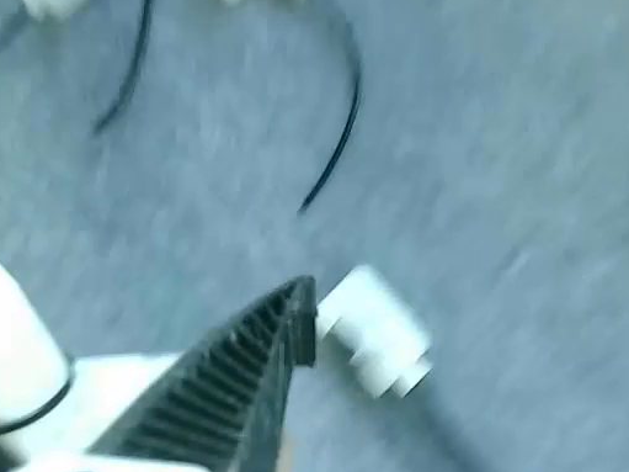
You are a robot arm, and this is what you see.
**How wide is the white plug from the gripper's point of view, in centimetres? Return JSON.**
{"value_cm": 3.7}

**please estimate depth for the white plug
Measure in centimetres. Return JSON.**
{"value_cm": 24.7}

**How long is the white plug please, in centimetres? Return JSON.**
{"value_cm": 5.6}

